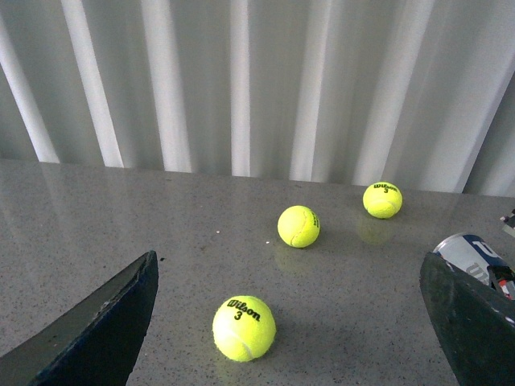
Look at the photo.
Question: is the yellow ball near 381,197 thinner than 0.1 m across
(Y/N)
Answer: Y

